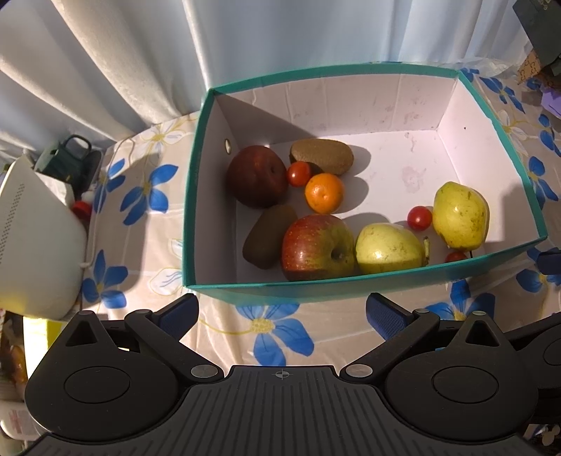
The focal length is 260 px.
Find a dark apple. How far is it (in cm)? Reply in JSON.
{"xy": [318, 244], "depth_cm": 19.5}
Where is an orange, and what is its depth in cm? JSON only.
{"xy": [324, 192], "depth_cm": 25.0}
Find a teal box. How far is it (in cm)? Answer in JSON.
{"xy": [417, 127], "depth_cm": 29.5}
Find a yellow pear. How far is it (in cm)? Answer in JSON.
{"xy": [460, 211], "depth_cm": 20.0}
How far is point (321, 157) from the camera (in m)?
0.265
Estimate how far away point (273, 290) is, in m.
0.171
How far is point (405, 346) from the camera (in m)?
0.071
